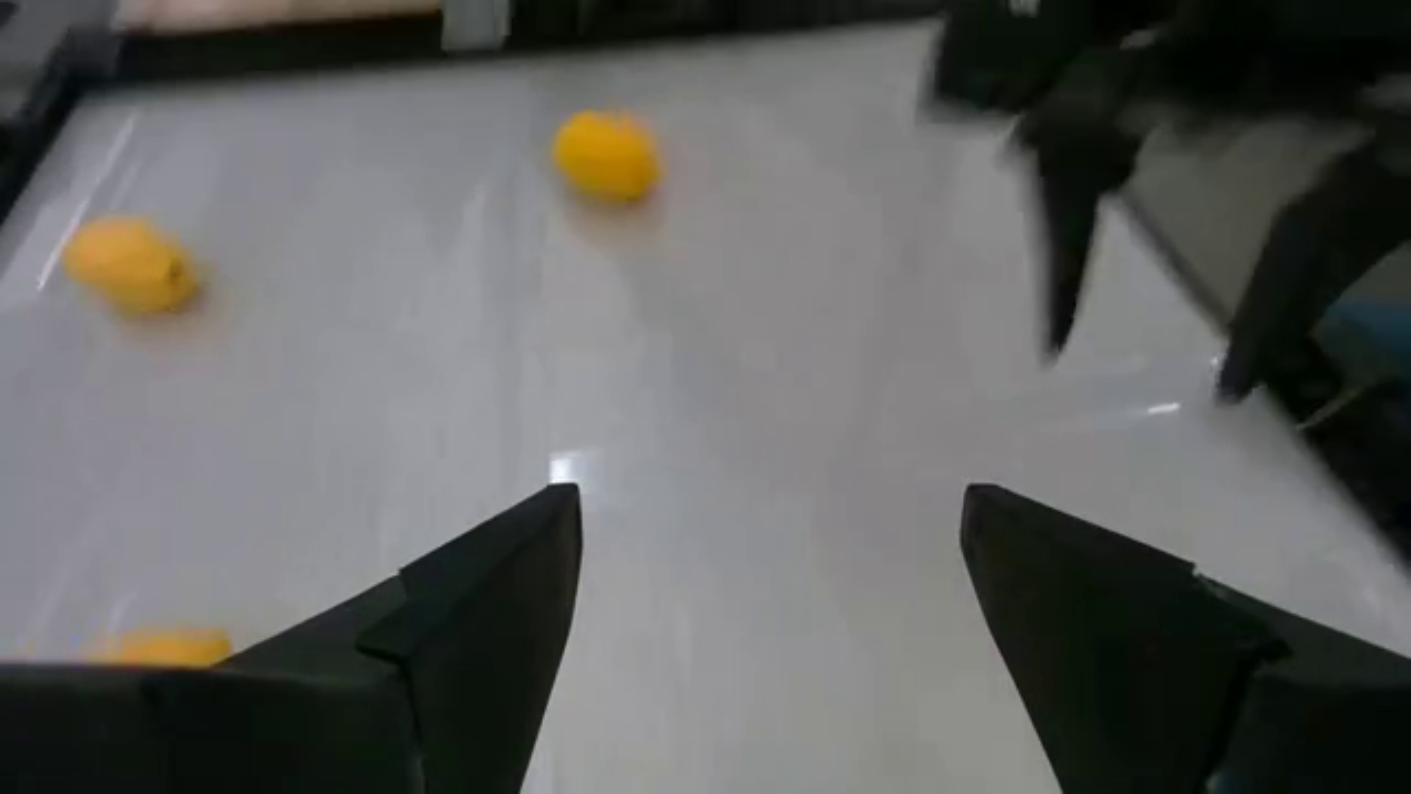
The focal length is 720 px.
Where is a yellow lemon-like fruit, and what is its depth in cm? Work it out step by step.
Position in the image: (605, 151)
Edge pixels: (554, 157), (655, 157)
Size in the image = 655 - 554 = 101 px
Actual size ≈ 6.4 cm
Distance = focal length * actual size / size in the image = 720 * 6.4 / 101 = 45.6 cm
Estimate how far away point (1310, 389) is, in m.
0.347
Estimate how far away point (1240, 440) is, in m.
0.358
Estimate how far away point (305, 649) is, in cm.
6.0
